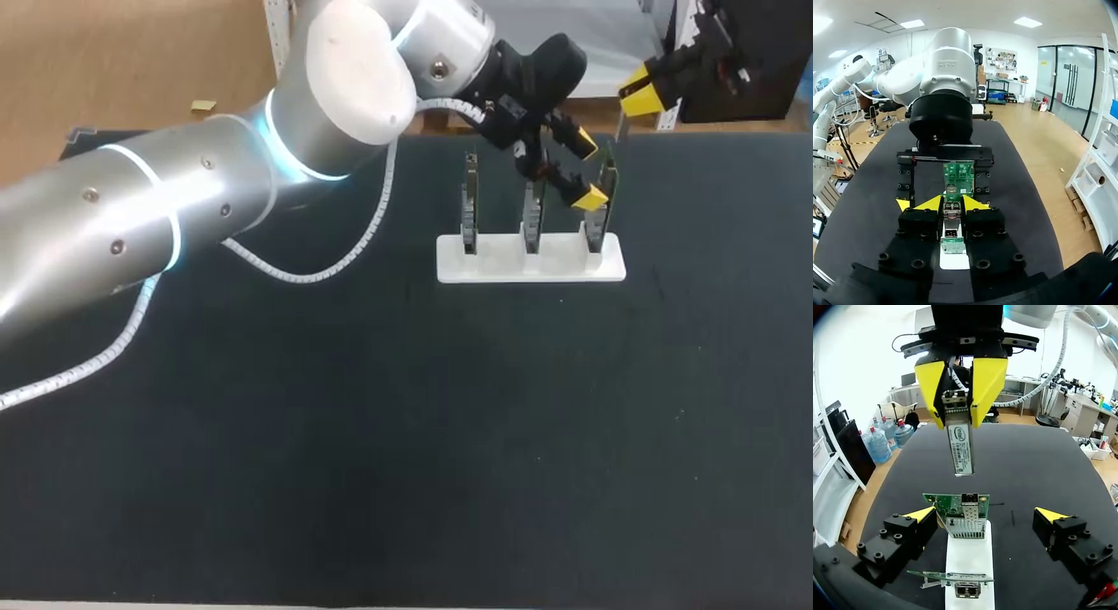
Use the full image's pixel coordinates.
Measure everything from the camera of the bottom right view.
how far the white stand at (968, 555) from point (896, 520)
(Unit: centimeters) -> 17.2 centimetres
Distance of the white stand at (968, 555) from the lens (centimeters)? -> 18.1 centimetres
Which is at less depth: point (1092, 437) or point (896, 520)? -> Point (896, 520)
which of point (916, 430) and point (876, 511) does the camera see from farther away -> Point (916, 430)
